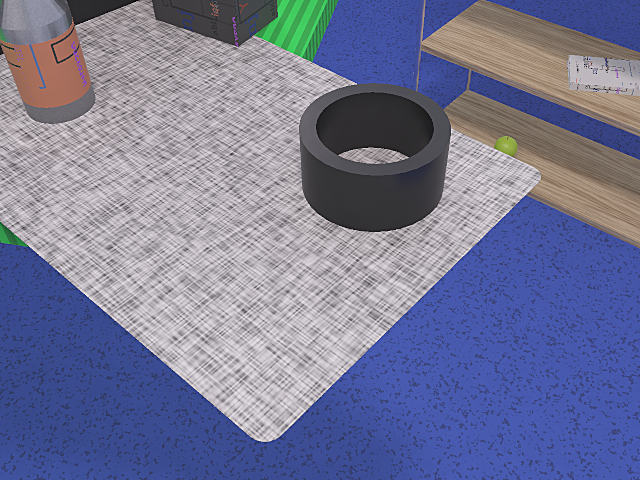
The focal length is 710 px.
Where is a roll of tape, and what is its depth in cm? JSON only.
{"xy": [369, 184], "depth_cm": 43.2}
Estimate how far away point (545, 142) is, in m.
1.99
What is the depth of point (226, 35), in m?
0.62
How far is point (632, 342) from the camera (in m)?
1.53
